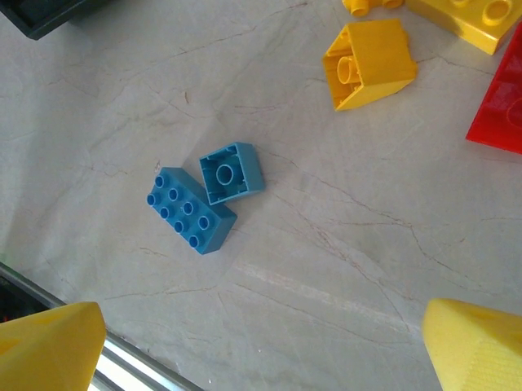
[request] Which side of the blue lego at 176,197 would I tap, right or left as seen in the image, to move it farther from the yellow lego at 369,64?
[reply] right
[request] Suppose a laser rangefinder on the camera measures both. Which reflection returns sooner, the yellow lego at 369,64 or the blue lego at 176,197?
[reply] the yellow lego
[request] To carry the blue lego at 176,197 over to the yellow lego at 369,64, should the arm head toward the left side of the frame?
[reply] no
